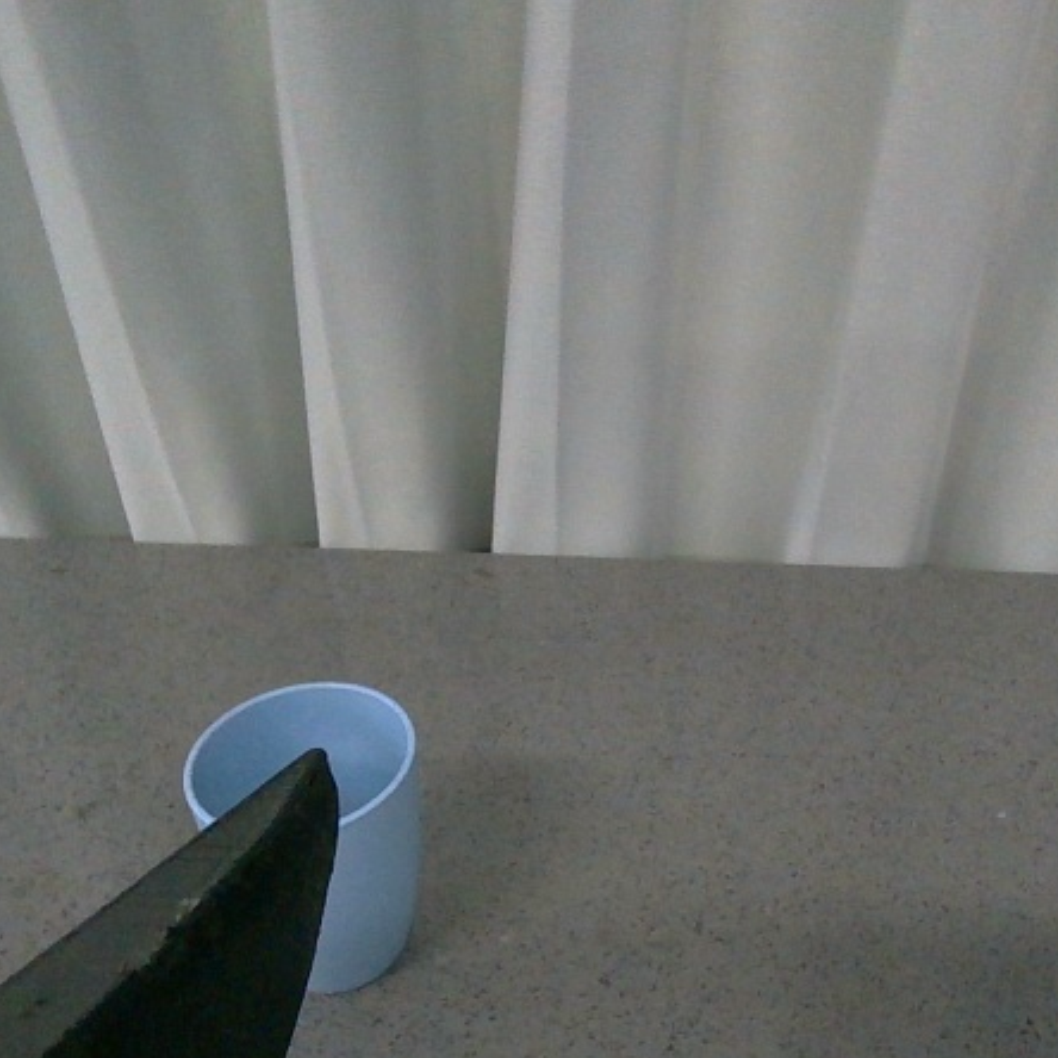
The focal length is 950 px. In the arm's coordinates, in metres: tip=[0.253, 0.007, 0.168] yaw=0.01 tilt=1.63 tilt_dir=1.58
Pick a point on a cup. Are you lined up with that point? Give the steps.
Cup: at (353, 723)
Where the gripper would land if lowered straight down: below the picture
Gap right in the picture ≈ -0.115 m
Gap up in the picture ≈ 0.228 m
Picture right, in the arm's axes = (cos(yaw), sin(yaw)) = (cos(0.01), sin(0.01)) = (1.000, 0.010)
Picture up, in the arm's axes = (-sin(yaw), cos(yaw)) = (-0.010, 1.000)
Move = gap right × picture right + gap up × picture up = -0.115 × (1.000, 0.010) + 0.228 × (-0.010, 1.000) = (-0.117, 0.227) m
Target = tip + move = (0.253, 0.007) + (-0.117, 0.227) = (0.136, 0.234) m
Length of the move = √((-0.117)² + 0.227²) = 0.255 m
Lined up (within 0.02 m)? 0.255 ≥ 0.02, so no
